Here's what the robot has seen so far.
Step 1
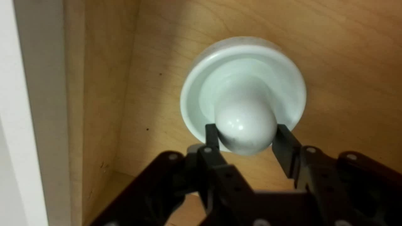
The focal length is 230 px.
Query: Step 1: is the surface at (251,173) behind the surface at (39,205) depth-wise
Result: yes
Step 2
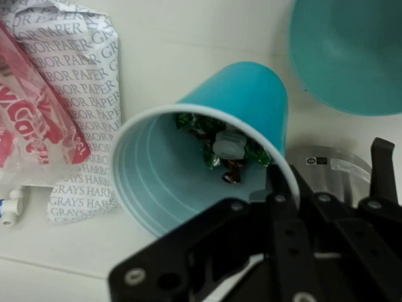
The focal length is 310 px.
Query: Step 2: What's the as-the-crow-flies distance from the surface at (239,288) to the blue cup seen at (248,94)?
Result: 3.9 inches
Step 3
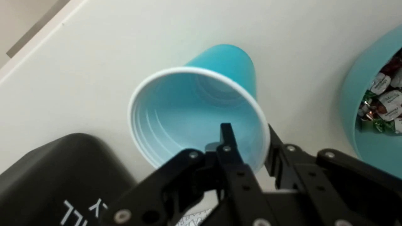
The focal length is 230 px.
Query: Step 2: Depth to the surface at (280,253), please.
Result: 3.4 inches
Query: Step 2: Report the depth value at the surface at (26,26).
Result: 13.4 inches
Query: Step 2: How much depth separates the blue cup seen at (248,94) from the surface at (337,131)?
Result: 9.0 inches
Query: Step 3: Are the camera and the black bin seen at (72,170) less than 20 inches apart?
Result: yes
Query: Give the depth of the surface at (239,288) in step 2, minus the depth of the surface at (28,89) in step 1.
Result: -1.5 inches
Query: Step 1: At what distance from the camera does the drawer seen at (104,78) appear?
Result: 7.2 inches
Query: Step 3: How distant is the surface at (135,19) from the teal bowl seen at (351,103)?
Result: 8.8 inches
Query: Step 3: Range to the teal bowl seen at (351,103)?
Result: 8.3 inches
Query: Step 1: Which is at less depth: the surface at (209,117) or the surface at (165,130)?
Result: the surface at (209,117)
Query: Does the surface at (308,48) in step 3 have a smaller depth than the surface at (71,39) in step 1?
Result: no
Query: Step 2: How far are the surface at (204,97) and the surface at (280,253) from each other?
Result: 3.2 inches
